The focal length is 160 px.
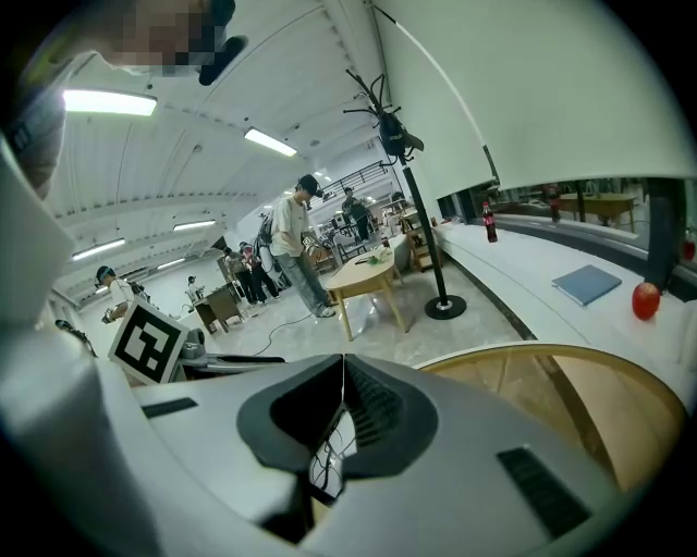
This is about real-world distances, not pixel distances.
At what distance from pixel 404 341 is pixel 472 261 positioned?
0.81 metres

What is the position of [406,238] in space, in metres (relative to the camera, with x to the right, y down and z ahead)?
(0.778, -0.491, 2.056)

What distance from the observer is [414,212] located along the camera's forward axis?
1782 millimetres

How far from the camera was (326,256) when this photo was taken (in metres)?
4.11

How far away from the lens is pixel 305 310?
2.16 meters

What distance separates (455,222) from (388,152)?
4.716 ft

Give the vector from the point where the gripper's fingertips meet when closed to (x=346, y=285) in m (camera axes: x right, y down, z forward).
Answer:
(0.006, 0.001, 0.848)

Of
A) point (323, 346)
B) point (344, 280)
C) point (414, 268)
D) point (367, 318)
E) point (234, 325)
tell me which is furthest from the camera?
point (234, 325)

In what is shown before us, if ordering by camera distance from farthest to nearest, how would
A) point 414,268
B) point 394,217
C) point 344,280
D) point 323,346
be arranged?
point 394,217, point 414,268, point 323,346, point 344,280

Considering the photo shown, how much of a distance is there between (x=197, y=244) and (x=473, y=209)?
237.98 inches

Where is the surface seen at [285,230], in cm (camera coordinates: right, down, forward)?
(-57.8, -43.8, 147.9)

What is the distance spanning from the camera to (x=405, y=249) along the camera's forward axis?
201.4 centimetres

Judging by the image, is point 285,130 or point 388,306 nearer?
point 388,306

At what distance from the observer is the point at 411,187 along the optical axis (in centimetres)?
88.5

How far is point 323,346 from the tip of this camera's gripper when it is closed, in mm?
1245

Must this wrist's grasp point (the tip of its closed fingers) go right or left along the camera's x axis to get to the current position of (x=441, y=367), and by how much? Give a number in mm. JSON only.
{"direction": "right", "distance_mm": 181}

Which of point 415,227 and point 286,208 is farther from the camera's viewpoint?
point 415,227

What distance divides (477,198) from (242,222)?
5178 millimetres

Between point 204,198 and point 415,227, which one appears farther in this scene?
point 204,198

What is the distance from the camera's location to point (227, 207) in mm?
3640

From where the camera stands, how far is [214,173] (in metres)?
2.34

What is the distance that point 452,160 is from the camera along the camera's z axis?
3.625 ft

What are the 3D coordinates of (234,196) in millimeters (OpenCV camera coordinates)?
(-2862, -2044, 3497)

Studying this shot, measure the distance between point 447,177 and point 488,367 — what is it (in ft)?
5.98

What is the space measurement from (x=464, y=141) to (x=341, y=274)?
1.33 meters

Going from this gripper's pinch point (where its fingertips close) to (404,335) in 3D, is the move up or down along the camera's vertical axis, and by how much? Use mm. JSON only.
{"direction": "down", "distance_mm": 332}

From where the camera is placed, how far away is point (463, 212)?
1451 millimetres
